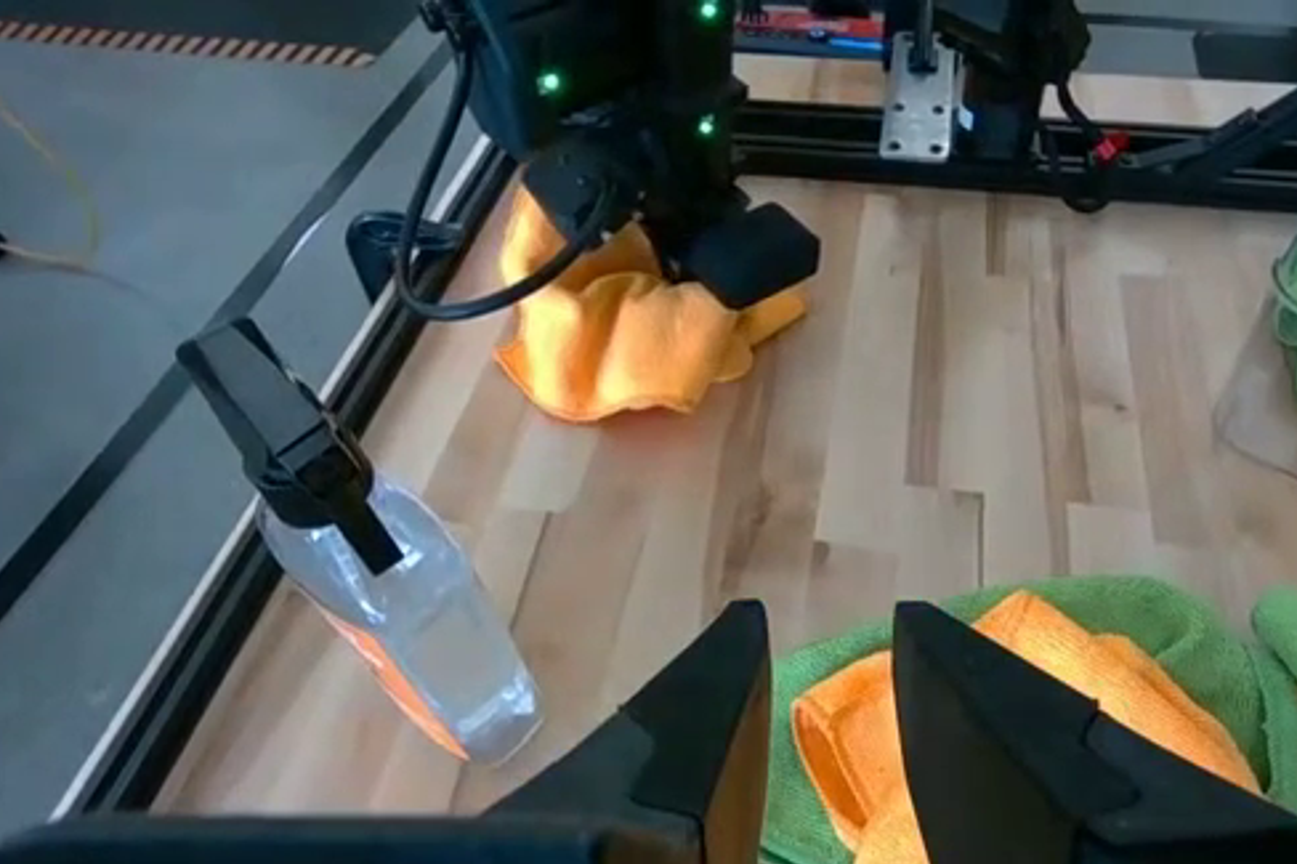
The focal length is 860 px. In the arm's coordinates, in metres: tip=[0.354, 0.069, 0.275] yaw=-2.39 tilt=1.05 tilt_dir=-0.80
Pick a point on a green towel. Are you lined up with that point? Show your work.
Green towel: pixel (1205, 649)
Spot straight below the gripper: below the image
Offset right in the image ≈ 0.172 m
Offset up in the image ≈ 0.128 m
Image right, in the arm's axes = (cos(yaw), sin(yaw)) = (cos(-2.39), sin(-2.39)) = (-0.731, -0.683)
Image up, in the arm's axes = (-sin(yaw), cos(yaw)) = (0.683, -0.731)
Move = offset right × image right + offset up × image up = 0.172 × (-0.731, -0.683) + 0.128 × (0.683, -0.731) = (-0.038, -0.211) m
New position = tip + move = (0.354, 0.069) + (-0.038, -0.211) = (0.316, -0.142) m
Distance to move = √((-0.038)² + (-0.211)²) = 0.214 m
Lined up (within 0.02 m)? 0.214 ≥ 0.02, so no
